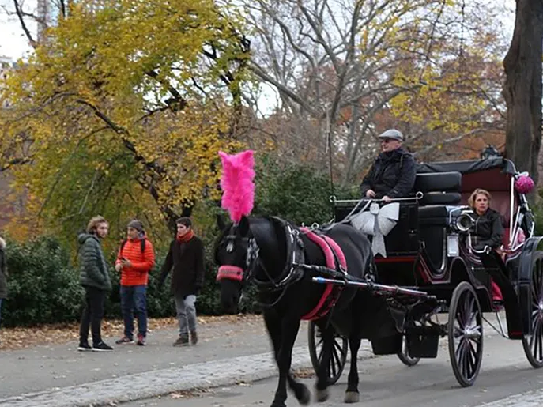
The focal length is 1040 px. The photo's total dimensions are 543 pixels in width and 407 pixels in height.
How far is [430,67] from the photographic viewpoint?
1173 inches

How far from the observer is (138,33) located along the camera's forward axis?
2511cm

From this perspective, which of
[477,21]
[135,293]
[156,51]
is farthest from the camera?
[477,21]

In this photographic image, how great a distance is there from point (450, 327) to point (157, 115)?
54.3 feet

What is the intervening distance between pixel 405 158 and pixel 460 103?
26328mm

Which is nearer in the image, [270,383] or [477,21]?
[270,383]

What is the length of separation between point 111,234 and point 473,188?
15612mm

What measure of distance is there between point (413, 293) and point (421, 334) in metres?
0.71

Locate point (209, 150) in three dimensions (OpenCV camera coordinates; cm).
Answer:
(-145, -124, 2437)

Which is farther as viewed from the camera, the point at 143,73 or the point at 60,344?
the point at 143,73

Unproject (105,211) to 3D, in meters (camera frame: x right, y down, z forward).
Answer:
(-4.39, 0.21, 27.52)

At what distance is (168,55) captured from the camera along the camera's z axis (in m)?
25.4

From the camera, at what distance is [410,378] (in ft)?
38.6

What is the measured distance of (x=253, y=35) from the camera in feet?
94.8

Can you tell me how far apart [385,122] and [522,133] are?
22660mm

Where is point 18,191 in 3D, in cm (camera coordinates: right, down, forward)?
(-696, -33, 2863)

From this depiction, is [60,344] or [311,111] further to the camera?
[311,111]

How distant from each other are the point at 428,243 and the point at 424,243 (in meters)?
0.05

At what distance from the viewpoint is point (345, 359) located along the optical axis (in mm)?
11324

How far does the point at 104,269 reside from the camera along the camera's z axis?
14.4 meters

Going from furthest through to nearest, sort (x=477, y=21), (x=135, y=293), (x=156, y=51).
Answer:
(x=477, y=21) > (x=156, y=51) > (x=135, y=293)

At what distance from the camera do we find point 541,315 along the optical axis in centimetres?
1256

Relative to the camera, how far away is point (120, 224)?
2786 cm
